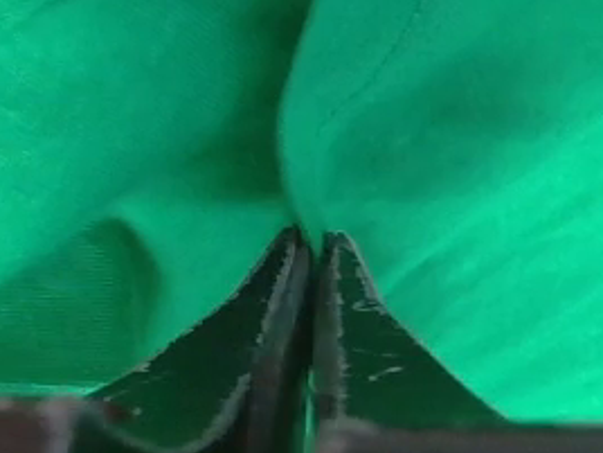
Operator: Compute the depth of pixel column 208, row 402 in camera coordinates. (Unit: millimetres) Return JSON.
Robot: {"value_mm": 80}
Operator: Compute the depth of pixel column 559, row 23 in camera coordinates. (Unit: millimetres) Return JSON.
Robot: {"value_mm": 140}
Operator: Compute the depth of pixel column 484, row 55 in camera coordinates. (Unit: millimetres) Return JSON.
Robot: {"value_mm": 144}
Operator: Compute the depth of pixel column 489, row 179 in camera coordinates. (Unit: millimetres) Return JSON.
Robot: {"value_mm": 162}
